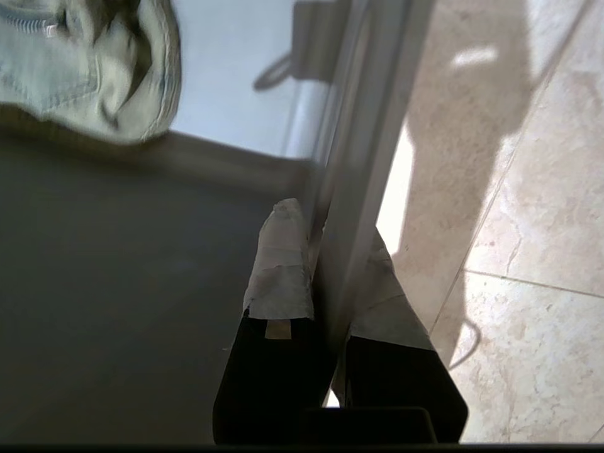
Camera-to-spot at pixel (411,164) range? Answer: 0.470 m
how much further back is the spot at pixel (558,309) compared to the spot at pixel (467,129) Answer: 0.093 m
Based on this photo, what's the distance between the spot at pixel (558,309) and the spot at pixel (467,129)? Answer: 0.281 m
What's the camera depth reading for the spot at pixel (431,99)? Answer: 0.439 m
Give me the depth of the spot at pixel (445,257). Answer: 0.519 m
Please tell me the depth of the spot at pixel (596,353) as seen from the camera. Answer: 0.574 m
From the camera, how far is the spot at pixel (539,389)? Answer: 0.607 m
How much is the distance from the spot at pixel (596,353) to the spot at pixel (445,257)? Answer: 0.270 m
